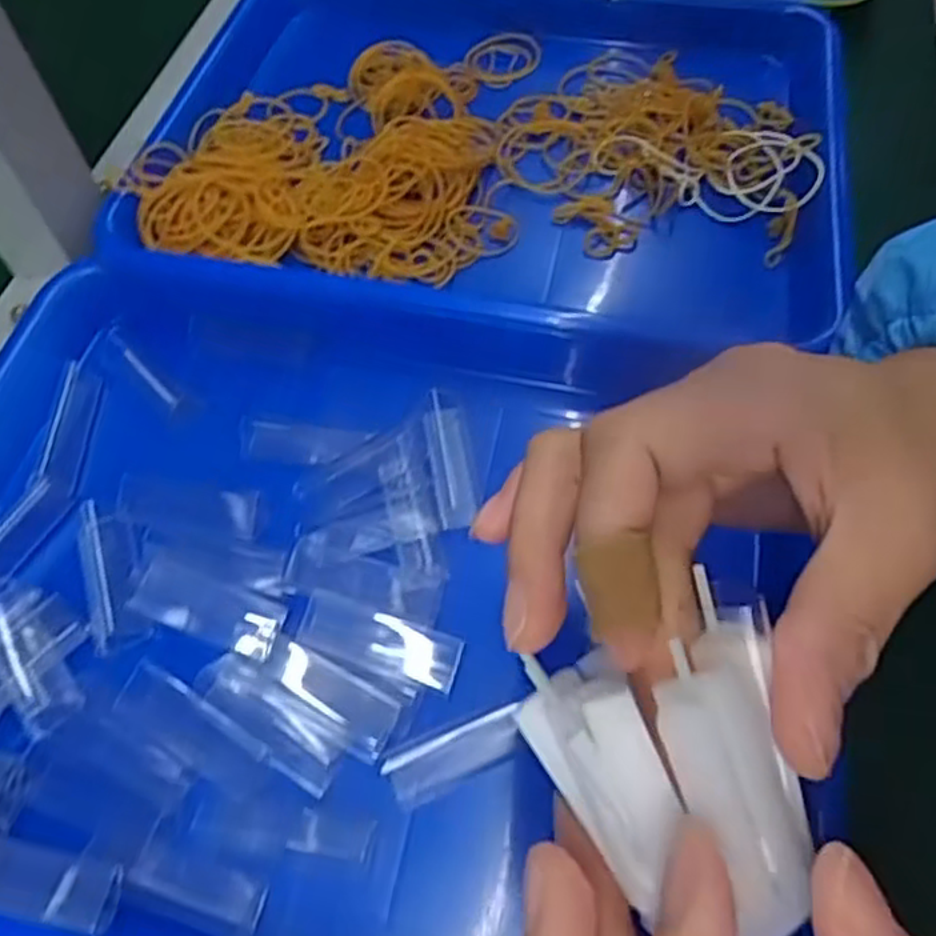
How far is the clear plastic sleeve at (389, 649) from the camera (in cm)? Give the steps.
Edges: (300, 618), (456, 673)
True span: about 5.5 cm
Apparent span = sqrt((456 - 300)^2 + (673 - 618)^2) = 165 px
Focal length: about 830 px
Distance = focal length * true span / apparent span = 830 * 5.5 / 165 = 27.7 cm
